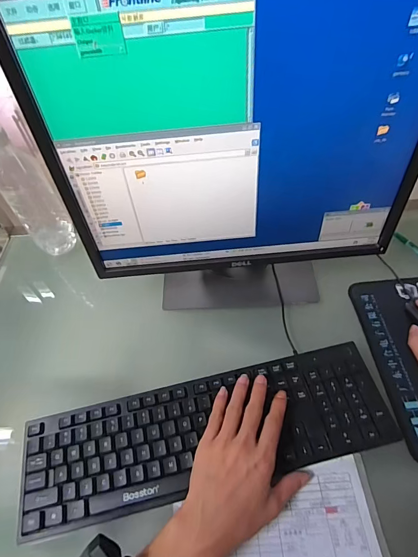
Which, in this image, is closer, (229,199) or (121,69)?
(121,69)

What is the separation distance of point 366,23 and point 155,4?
0.18 metres

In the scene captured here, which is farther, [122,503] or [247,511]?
[122,503]

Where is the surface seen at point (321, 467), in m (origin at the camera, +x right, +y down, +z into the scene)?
(0.130, 0.218, 0.396)

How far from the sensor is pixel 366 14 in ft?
0.94

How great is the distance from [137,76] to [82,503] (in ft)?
1.48

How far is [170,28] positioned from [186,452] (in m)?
0.42

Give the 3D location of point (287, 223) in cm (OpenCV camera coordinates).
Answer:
(10.0, -7.0, 43.8)

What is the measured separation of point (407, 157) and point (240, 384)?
32.2cm

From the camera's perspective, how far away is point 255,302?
0.53m

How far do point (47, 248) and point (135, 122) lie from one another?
0.37 m

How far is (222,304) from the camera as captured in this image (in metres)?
0.54

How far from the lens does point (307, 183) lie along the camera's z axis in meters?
0.40

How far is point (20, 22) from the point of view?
274 millimetres

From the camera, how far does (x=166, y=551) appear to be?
309mm

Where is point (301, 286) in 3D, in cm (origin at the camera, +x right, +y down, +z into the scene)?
(14.5, 1.3, 54.0)

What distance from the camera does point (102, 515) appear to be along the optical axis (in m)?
0.37

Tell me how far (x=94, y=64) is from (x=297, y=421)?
0.43 metres

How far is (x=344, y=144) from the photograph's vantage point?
365 millimetres

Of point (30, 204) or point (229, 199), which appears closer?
point (229, 199)

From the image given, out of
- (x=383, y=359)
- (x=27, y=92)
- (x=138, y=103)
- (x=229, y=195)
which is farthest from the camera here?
(x=383, y=359)

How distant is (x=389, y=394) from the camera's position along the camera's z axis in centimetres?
43.9

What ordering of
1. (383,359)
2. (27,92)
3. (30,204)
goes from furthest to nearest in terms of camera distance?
(30,204) > (383,359) > (27,92)
